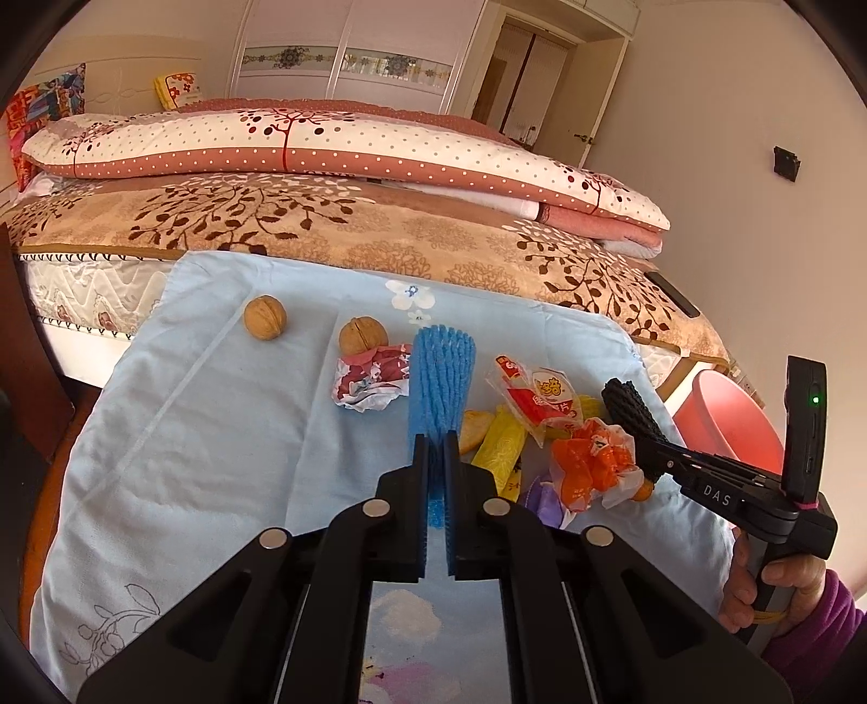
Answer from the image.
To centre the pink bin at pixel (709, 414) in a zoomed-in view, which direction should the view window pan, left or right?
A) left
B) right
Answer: B) right
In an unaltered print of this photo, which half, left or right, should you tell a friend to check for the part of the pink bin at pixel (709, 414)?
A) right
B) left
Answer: A) right
